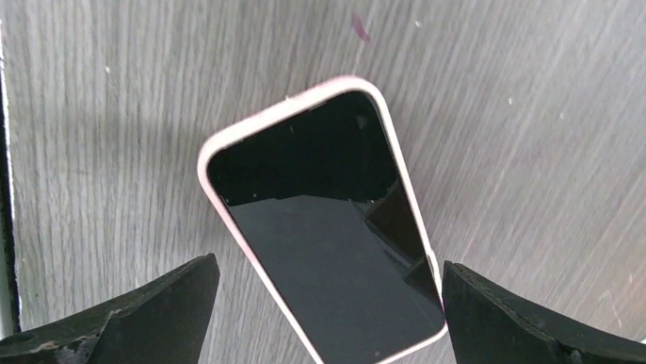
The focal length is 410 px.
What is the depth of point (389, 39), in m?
0.154
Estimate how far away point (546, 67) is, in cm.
17.4
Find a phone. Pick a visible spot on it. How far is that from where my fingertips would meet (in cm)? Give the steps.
Where the fingertips would meet: at (326, 267), depth ≈ 14.9 cm
Phone: at (303, 172), depth ≈ 16.1 cm
Ahead = object depth - fingertip depth = 16.1 - 14.9 = 1.2 cm
Right of the fingertips ≈ -0.9 cm
Down from the fingertips ≈ -3.6 cm
Distance = sqrt(ahead^2 + right^2 + down^2) = sqrt(1.2^2 + (-0.9)^2 + (-3.6)^2) = 3.9 cm
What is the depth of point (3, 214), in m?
0.156
